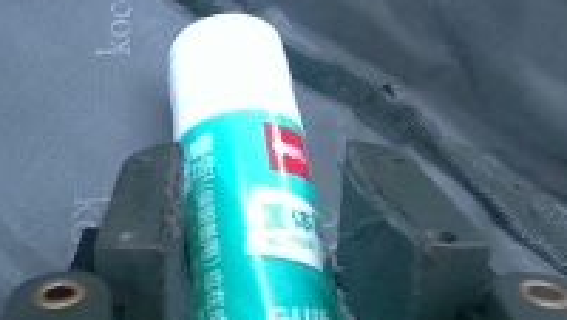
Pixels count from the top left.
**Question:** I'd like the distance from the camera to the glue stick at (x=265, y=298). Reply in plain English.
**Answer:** About 8.2 centimetres.

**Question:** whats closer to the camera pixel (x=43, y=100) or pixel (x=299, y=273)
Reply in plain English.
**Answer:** Pixel (x=299, y=273) is closer.

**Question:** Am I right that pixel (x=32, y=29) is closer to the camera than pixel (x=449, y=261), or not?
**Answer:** No.

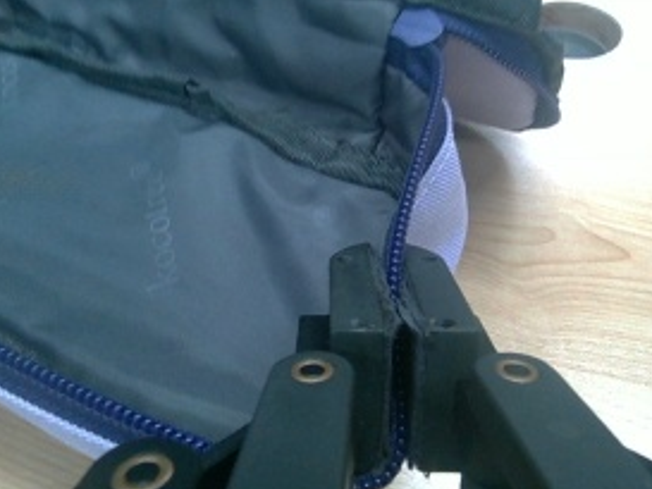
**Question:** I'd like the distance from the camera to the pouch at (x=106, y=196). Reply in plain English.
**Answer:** About 18.9 centimetres.

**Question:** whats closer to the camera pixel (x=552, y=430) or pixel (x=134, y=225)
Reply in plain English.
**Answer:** Pixel (x=552, y=430) is closer.

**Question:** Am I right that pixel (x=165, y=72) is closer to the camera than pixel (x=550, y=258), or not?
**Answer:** No.

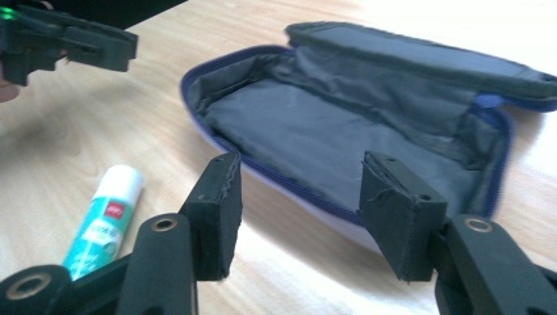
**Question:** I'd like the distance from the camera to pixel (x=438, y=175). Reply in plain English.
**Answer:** About 17.9 centimetres.

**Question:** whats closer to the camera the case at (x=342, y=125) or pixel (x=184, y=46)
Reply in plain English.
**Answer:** The case at (x=342, y=125) is closer.

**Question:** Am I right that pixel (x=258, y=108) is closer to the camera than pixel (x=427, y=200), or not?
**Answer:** No.

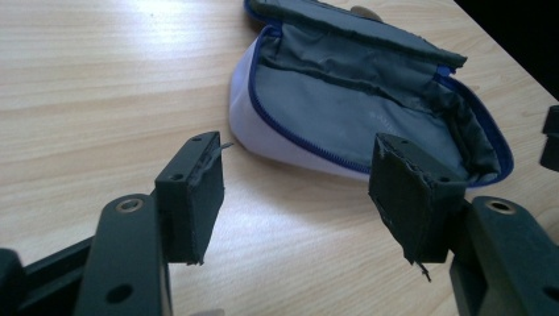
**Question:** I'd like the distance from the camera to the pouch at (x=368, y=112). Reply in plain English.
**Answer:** About 25.2 centimetres.

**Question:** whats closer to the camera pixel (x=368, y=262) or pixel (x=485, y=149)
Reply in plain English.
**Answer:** Pixel (x=368, y=262) is closer.

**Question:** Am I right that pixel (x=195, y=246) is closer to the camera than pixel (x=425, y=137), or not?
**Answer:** Yes.

